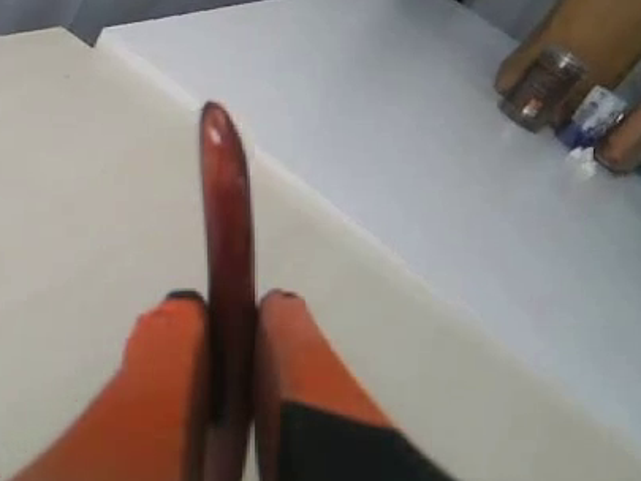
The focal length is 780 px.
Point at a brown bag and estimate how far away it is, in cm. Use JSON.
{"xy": [611, 15], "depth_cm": 111.7}
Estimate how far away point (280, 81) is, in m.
0.781
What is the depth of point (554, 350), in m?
0.598
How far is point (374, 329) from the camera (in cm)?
51.4
